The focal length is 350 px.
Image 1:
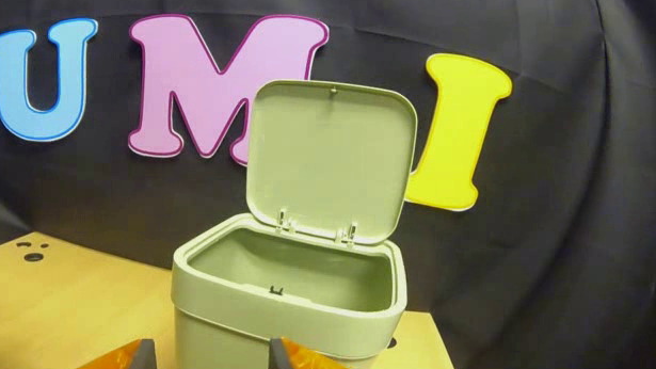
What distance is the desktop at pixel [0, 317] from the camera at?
32.9 centimetres

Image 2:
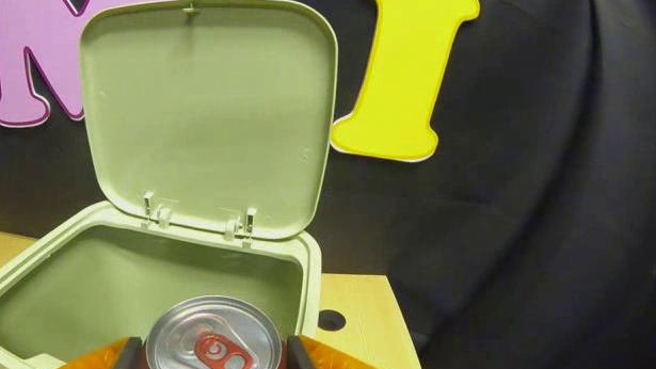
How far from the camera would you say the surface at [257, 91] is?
21.3 centimetres

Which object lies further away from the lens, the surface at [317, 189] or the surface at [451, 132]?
the surface at [451, 132]

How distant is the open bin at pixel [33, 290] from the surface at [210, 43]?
23.7 centimetres

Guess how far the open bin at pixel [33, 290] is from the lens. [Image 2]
16.5 centimetres

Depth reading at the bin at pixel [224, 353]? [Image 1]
24.5 centimetres

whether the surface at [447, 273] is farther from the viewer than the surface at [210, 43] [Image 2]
yep

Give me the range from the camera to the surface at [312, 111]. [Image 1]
38.2 centimetres

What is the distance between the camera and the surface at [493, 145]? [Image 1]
56.9 centimetres

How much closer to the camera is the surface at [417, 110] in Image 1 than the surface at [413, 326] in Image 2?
18.6 centimetres

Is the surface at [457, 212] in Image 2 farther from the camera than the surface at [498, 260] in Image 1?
nope

